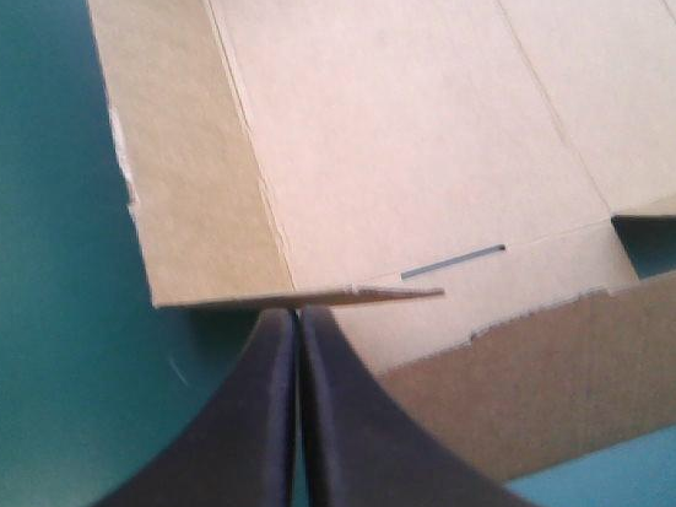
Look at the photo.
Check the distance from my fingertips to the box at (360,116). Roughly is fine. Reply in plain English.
Straight-line range from the fingertips to the box at (360,116): 26 centimeters.

